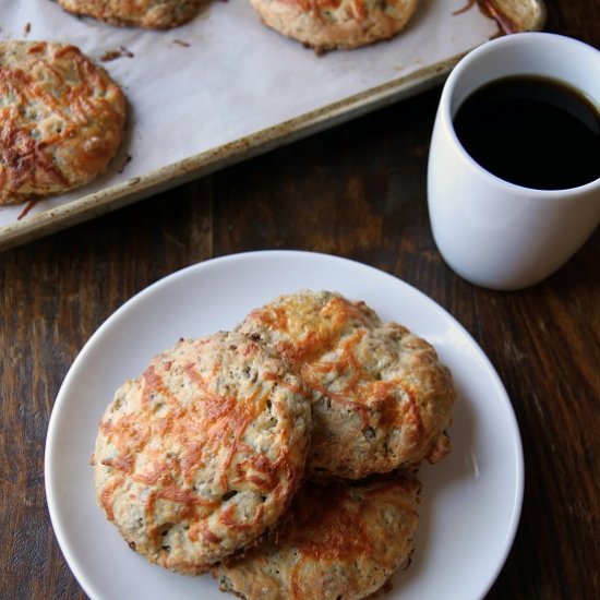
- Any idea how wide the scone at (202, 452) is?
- 9.0 centimetres
